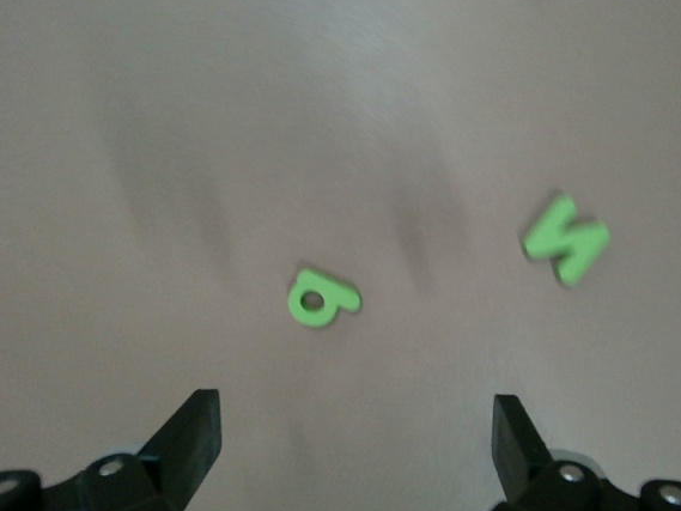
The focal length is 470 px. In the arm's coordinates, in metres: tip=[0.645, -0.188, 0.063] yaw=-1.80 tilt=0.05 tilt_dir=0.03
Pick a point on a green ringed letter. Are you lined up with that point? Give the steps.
Green ringed letter: pixel (321, 298)
Where the gripper would land: (368, 359)
Offset right in the image ~ -0.023 m
Offset up in the image ~ 0.031 m
Image right, in the arm's axes = (cos(yaw), sin(yaw)) = (cos(-1.80), sin(-1.80)) = (-0.227, -0.974)
Image up, in the arm's axes = (-sin(yaw), cos(yaw)) = (0.974, -0.227)
Move = offset right * image right + offset up * image up = -0.023 * (-0.227, -0.974) + 0.031 * (0.974, -0.227) = (0.035, 0.015) m
Target = tip + move = (0.645, -0.188) + (0.035, 0.015) = (0.680, -0.173) m
Length of the move = sqrt(0.035**2 + 0.015**2) = 0.038 m
Lined up (within 0.02 m)? 0.038 >= 0.02, so no
